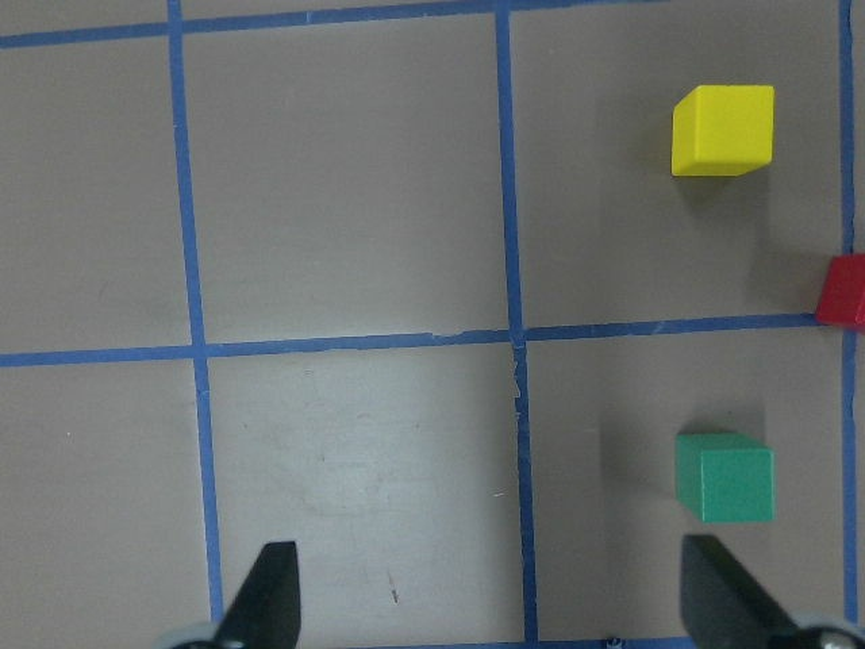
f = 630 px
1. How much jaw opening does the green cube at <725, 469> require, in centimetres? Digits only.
6.2
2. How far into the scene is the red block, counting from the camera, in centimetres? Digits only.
42.7
